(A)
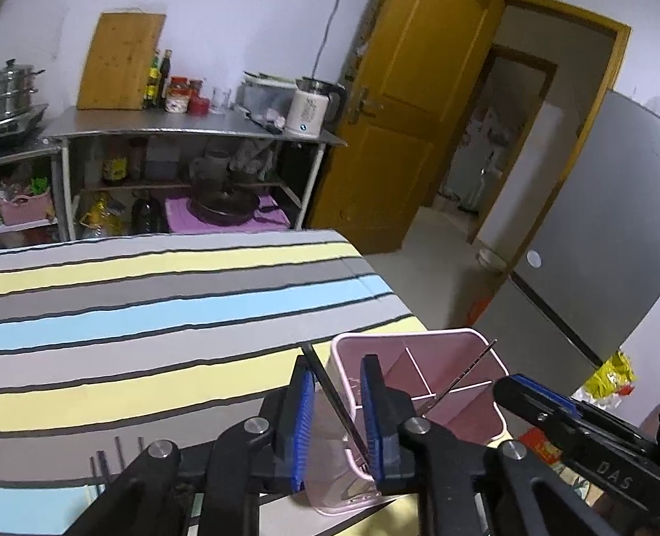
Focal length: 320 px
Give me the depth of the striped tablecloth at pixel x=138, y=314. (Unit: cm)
32.8
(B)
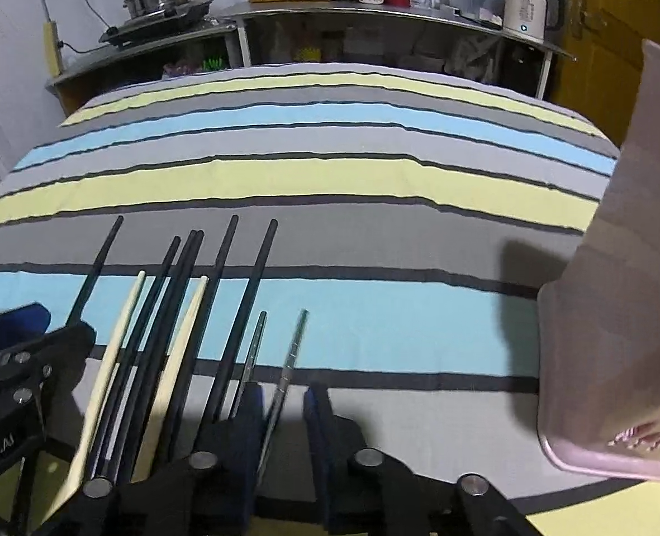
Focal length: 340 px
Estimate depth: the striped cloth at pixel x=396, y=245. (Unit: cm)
17.3
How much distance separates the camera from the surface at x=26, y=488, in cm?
8.2
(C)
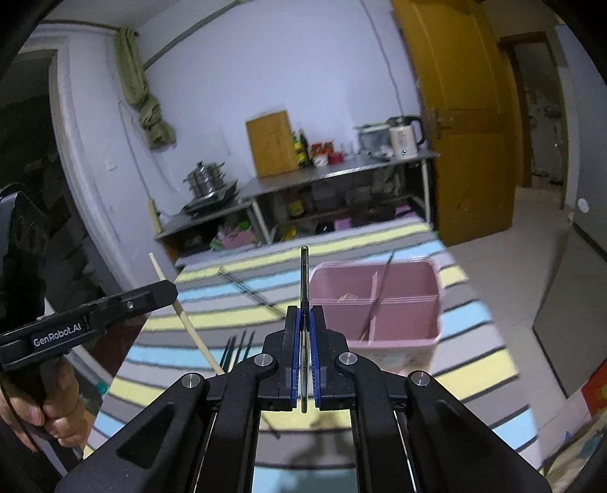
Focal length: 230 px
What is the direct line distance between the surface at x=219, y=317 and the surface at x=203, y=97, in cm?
164.3
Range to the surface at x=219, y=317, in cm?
47.0
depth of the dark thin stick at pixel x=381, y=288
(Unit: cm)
26.3
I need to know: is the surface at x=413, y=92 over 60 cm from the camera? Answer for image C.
yes
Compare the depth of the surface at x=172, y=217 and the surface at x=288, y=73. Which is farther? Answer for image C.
surface at x=172, y=217
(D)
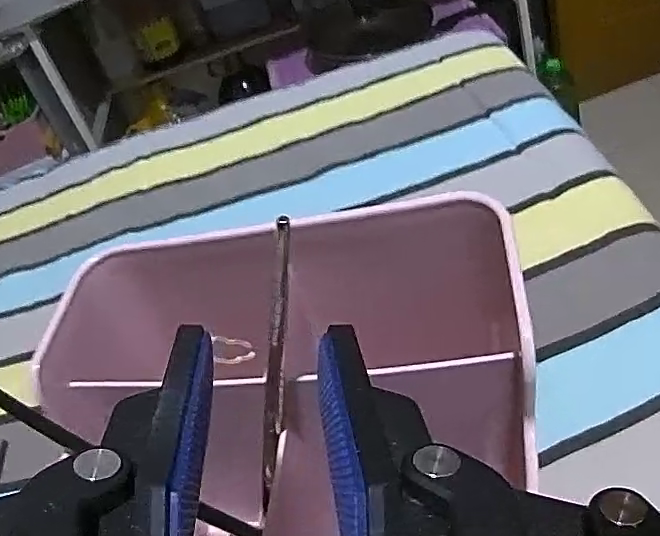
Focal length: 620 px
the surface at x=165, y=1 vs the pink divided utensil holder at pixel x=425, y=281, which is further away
surface at x=165, y=1
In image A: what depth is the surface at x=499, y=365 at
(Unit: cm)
23.3
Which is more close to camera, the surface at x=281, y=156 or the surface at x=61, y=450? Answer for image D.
surface at x=61, y=450
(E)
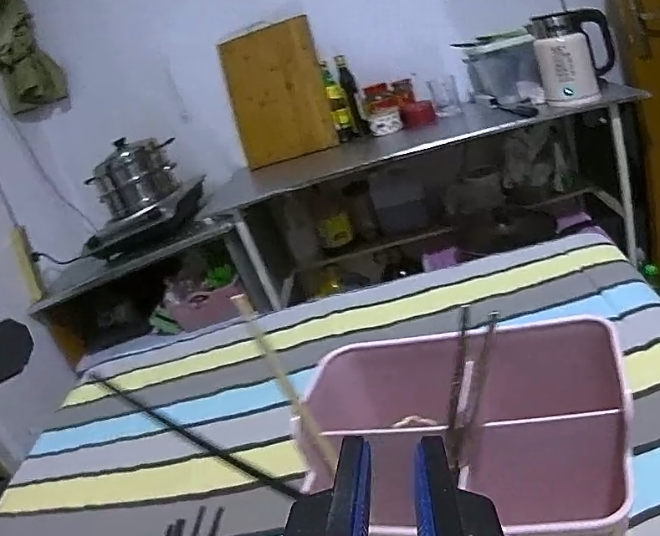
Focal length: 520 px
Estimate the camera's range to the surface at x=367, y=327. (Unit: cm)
56.1
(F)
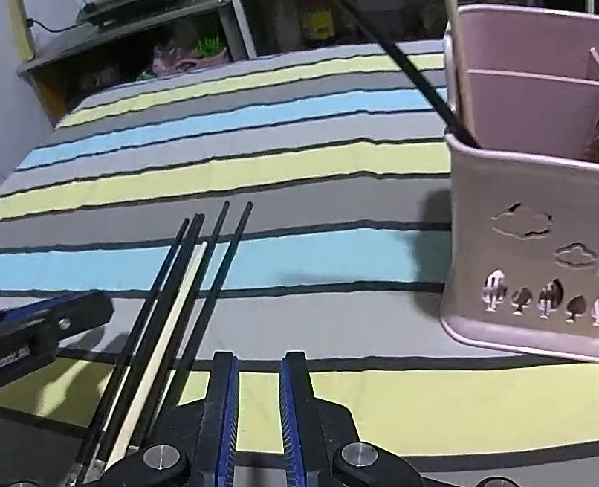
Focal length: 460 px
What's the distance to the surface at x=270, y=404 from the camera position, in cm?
21.6
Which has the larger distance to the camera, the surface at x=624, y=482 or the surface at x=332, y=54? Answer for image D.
surface at x=332, y=54
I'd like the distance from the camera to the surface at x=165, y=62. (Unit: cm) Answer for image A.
101.0
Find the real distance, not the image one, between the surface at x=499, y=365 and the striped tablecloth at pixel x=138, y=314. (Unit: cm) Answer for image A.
38.9
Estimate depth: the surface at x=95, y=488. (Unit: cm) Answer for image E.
46.3
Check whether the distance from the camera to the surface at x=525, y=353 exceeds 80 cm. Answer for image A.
yes
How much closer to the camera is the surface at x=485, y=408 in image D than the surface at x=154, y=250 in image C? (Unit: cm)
115.8
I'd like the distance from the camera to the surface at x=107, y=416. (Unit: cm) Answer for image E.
59.1
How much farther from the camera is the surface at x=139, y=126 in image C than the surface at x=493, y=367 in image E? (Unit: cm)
97.6
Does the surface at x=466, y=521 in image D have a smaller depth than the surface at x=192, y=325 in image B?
yes
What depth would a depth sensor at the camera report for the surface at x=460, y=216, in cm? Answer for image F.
18.3
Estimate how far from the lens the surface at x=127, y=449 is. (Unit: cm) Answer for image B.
10.2
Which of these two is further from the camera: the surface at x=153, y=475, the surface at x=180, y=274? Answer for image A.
surface at x=180, y=274
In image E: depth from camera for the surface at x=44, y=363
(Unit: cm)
141.4
